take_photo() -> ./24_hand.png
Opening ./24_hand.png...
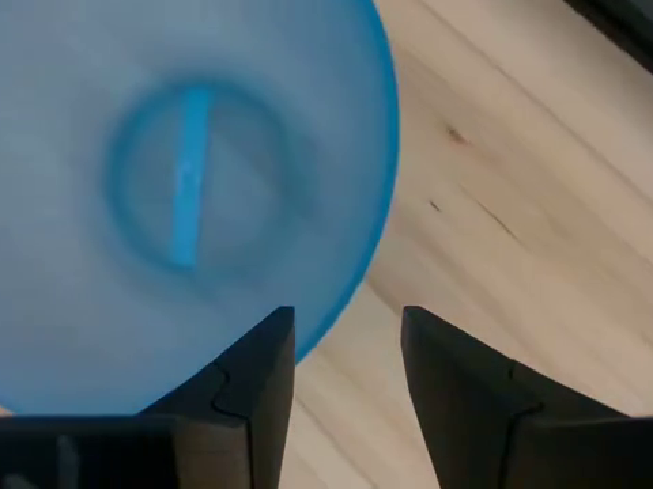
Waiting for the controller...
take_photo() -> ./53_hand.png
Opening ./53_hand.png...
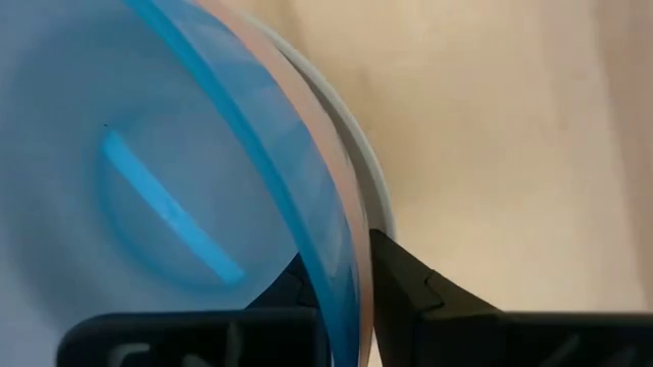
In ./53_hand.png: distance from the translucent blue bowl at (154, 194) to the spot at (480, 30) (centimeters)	15.2
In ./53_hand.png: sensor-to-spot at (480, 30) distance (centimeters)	13.4
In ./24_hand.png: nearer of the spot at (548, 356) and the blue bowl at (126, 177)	spot at (548, 356)
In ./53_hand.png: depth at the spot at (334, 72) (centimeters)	14.9
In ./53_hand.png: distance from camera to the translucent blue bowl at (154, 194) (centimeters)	14.1
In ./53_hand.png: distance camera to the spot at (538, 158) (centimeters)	14.0
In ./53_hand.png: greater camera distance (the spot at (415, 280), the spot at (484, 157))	spot at (484, 157)
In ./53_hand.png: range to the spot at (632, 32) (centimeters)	12.4
